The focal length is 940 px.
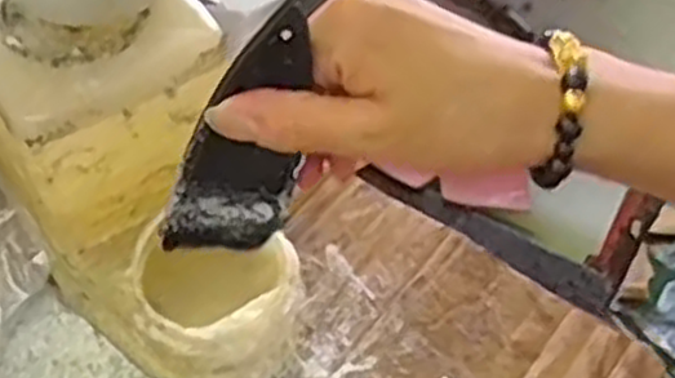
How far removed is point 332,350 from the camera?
437 millimetres

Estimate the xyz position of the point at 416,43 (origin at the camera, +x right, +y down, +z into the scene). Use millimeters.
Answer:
(26, -48, 308)

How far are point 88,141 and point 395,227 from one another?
16.7 centimetres

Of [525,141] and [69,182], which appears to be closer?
[525,141]

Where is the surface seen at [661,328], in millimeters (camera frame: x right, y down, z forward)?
(444, 191, 1333)

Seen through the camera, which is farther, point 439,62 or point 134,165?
point 134,165

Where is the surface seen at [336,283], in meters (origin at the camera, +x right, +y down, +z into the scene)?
(-0.001, 0.046, 0.460)

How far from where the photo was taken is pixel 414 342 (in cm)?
43.8

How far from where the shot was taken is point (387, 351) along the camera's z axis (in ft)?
1.430

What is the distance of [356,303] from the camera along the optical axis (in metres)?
0.452

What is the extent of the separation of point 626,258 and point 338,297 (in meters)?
0.173

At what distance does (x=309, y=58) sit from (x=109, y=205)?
152mm

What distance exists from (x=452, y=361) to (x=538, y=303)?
2.13 inches

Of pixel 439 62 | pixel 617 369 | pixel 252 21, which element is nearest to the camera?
pixel 439 62

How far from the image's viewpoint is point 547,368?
0.433m

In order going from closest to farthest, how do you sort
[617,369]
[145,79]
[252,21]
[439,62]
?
1. [439,62]
2. [145,79]
3. [617,369]
4. [252,21]

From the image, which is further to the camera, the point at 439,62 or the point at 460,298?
the point at 460,298

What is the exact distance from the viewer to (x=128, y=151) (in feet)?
1.332

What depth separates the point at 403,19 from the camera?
0.309 m

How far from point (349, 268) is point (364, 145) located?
0.158 meters

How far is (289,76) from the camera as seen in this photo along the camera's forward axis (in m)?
0.321

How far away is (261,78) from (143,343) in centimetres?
15.5

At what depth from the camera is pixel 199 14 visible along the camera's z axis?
41.1 cm
